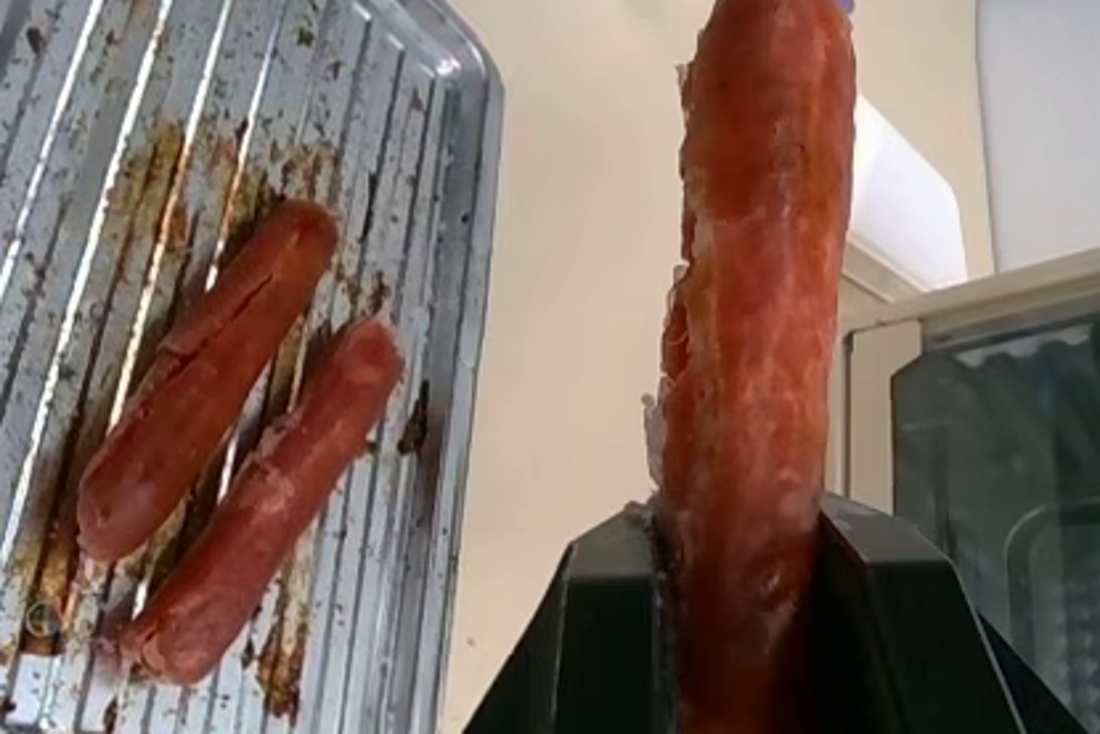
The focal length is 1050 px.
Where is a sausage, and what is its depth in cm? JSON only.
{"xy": [216, 351], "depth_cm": 20.1}
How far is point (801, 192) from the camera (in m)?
0.093
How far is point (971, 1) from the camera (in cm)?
91.2
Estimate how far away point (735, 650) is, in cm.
8.2
